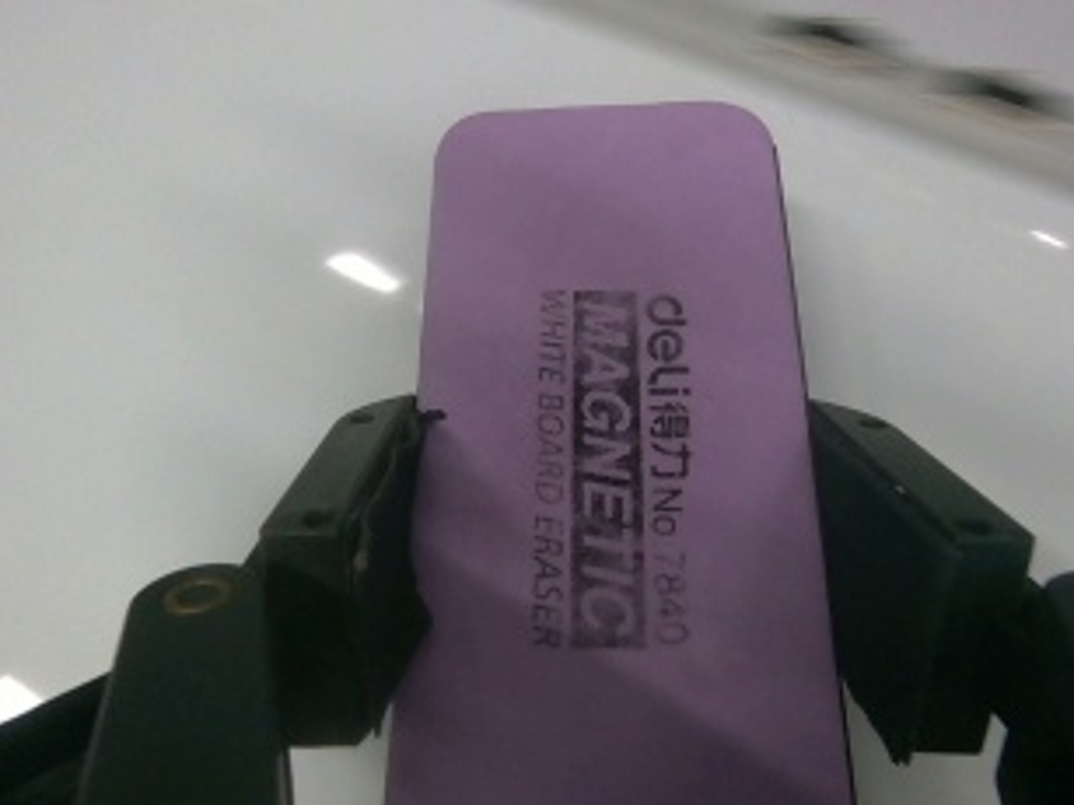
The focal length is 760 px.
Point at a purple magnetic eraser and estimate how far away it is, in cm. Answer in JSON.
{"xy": [617, 712], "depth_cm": 7.6}
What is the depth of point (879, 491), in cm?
7.3
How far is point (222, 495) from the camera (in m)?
0.127
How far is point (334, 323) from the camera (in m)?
0.137
